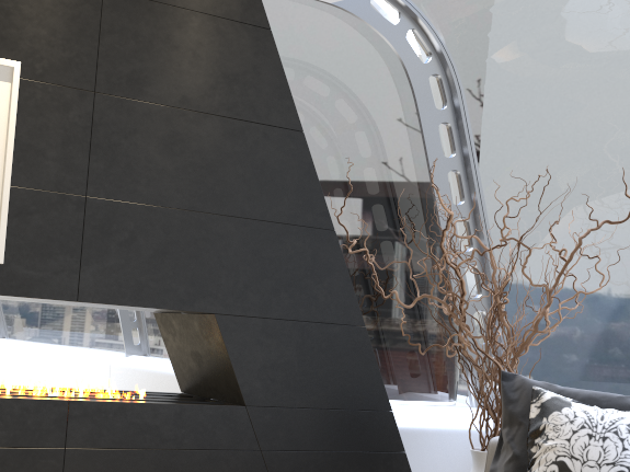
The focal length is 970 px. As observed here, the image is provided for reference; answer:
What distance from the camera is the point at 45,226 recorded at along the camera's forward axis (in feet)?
12.7

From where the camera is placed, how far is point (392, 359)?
5.82 metres

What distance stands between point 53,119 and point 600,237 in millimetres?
3255

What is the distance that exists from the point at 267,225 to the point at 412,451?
181 cm

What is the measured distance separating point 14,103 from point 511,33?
308cm

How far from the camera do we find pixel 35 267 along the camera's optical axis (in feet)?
12.6

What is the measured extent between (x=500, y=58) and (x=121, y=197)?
278cm

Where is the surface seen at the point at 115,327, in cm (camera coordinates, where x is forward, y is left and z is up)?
(439, 91, -42)

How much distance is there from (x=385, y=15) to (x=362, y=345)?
7.47 feet

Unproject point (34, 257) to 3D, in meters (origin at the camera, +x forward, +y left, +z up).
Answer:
(3.85, 1.12, -0.09)

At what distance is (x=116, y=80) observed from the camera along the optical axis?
13.4 ft

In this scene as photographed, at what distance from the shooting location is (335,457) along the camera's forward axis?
4.50m

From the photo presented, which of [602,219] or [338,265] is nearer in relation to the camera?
[338,265]

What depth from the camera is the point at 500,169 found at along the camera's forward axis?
6019 mm

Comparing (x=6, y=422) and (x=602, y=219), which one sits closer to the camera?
(x=6, y=422)

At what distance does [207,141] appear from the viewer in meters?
4.27

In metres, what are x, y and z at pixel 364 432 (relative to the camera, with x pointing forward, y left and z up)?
(4.59, -0.23, -0.93)

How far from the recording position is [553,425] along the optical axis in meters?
3.84

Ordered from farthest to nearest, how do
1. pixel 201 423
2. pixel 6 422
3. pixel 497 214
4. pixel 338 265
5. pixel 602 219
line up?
1. pixel 497 214
2. pixel 602 219
3. pixel 338 265
4. pixel 201 423
5. pixel 6 422

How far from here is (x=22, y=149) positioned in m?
3.86

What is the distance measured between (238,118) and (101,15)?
73cm

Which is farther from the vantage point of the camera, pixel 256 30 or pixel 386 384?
pixel 386 384

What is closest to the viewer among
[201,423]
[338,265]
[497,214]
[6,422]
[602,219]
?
[6,422]
